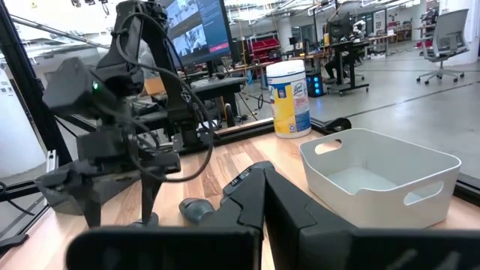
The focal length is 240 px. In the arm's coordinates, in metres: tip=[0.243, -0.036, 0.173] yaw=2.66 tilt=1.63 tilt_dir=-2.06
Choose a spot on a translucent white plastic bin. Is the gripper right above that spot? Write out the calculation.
Translucent white plastic bin: pixel (382, 179)
Spot straight below the gripper: below the image
Error right in the image ≈ 0.206 m
Error up in the image ≈ 0.283 m
Image right, in the arm's axes = (cos(yaw), sin(yaw)) = (cos(2.66), sin(2.66)) = (-0.886, 0.463)
Image up, in the arm's axes = (-sin(yaw), cos(yaw)) = (-0.463, -0.886)
Move = error right × image right + error up × image up = 0.206 × (-0.886, 0.463) + 0.283 × (-0.463, -0.886) = (-0.314, -0.155) m
New position = tip + move = (0.243, -0.036) + (-0.314, -0.155) = (-0.071, -0.191) m
Distance to move = √((-0.314)² + (-0.155)²) = 0.350 m
Lined up (within 0.02 m)? 0.350 ≥ 0.02, so no
